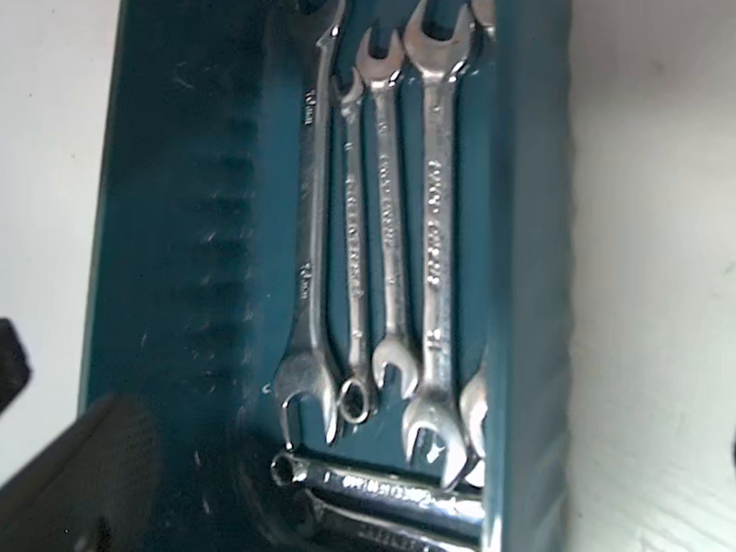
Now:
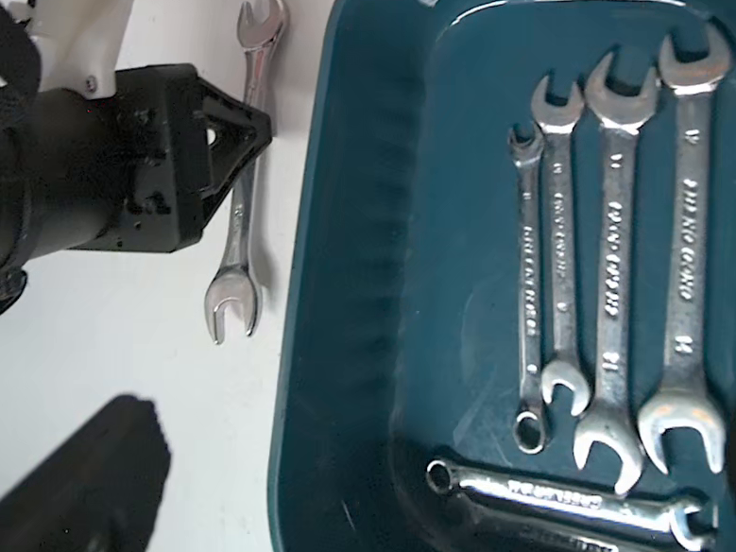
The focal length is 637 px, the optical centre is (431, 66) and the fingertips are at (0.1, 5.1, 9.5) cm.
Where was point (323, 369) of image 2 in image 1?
[148, 359]
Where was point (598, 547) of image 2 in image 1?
[428, 546]
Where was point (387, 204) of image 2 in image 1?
[225, 181]
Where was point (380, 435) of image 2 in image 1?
[225, 429]
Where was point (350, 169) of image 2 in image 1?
[172, 140]
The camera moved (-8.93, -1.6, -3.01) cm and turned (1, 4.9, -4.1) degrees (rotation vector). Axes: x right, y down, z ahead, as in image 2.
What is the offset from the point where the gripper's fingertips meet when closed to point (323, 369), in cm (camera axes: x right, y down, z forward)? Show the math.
In image 1: (148, 359)
Lens distortion: small
Without the rotation = (148, 359) rotated by (-1, -4.9, 4.1) degrees = (55, 362)
Disparity in x = 55 - 323 = -268 px
Pixels from centre = 55 - 431 = -376 px
Depth = (focal length · move right - pixels from centre · move ahead) / disparity = (637 · (-8.93) - (-376) · (-3.01)) / (-268) = (-5688.41 - 1131.76) / (-268) = -6820.17 / (-268) = 25.4 cm
Right of the camera ≈ -4.3 cm
Down from the camera ≈ 11.3 cm
From the fingertips = (right, down, depth) - fingertips = (-4.3, 11.3, 25.4) - (0.1, 5.1, 9.5) = (-4.4, 6.2, 15.9) cm
Would the fingertips close on that exact spot? no
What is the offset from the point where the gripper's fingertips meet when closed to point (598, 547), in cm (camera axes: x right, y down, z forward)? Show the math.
In image 1: (428, 546)
Lens distortion: small
Without the rotation = (428, 546) rotated by (-1, -4.9, 4.1) degrees = (338, 563)
Disparity in x = 338 - 598 = -260 px
Pixels from centre = 338 - 431 = -93 px
Depth = (focal length · move right - pixels from centre · move ahead) / disparity = (637 · (-8.93) - (-93) · (-3.01)) / (-260) = (-5688.41 - 279.93) / (-260) = -5968.34 / (-260) = 23.0 cm
Right of the camera ≈ 6.0 cm
Down from the camera ≈ 16.2 cm
From the fingertips = (right, down, depth) - fingertips = (6.0, 16.2, 23.0) - (0.1, 5.1, 9.5) = (5.9, 11.1, 13.5) cm
Would the fingertips close on that exact spot? no
